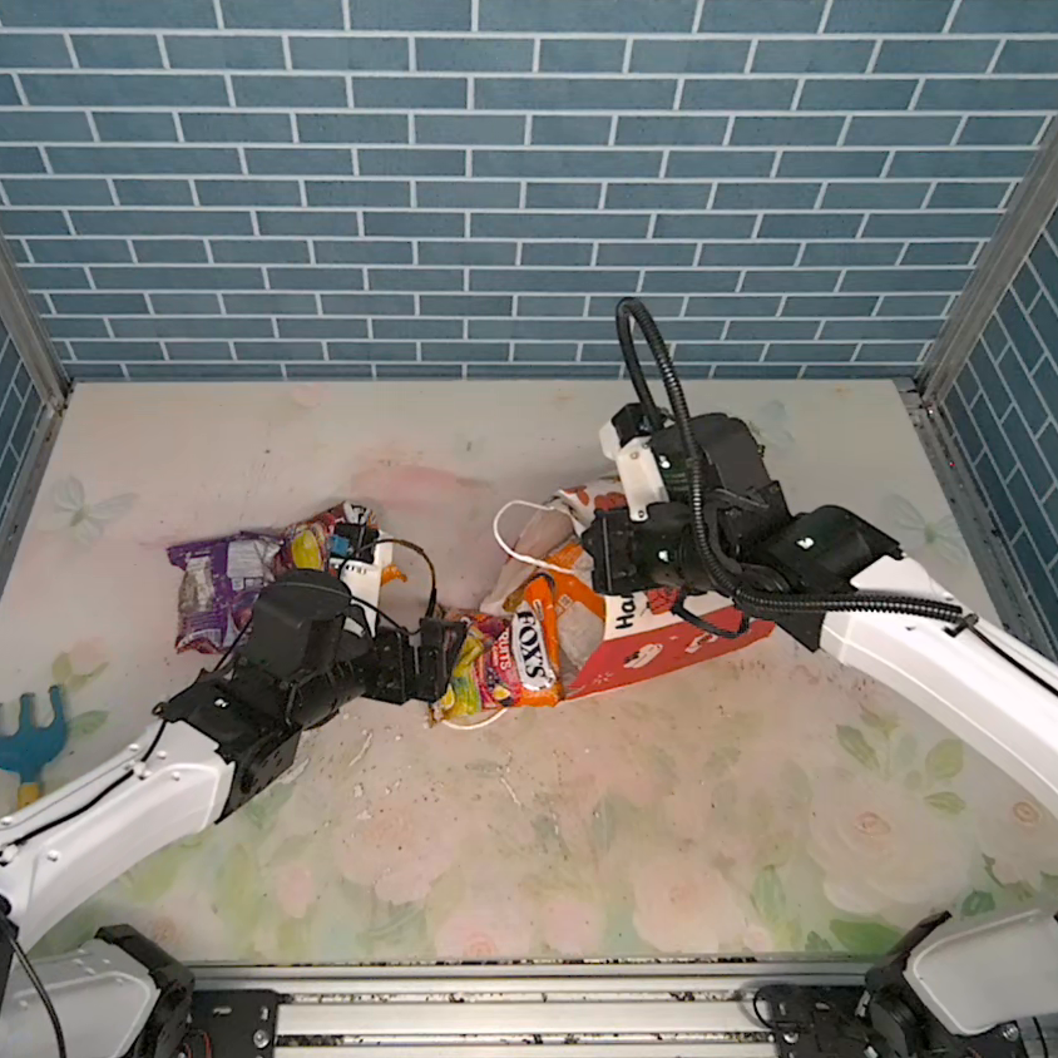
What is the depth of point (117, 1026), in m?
0.614
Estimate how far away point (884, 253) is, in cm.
113.0
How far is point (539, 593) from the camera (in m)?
0.965
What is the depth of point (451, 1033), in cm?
76.6
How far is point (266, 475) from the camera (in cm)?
115.6
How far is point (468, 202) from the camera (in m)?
1.072
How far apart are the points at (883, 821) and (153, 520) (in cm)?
84.6
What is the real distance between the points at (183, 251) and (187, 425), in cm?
22.9
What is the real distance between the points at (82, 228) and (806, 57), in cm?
83.3
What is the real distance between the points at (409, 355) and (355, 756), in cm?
56.2
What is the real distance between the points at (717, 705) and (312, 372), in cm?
68.2
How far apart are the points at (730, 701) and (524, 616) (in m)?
0.232
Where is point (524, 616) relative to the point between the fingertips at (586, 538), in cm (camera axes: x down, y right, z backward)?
8.8, -4.7, -11.8
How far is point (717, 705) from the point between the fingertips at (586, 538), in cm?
26.9
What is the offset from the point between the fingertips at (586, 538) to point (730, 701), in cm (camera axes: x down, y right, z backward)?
17.9, 16.7, -13.1
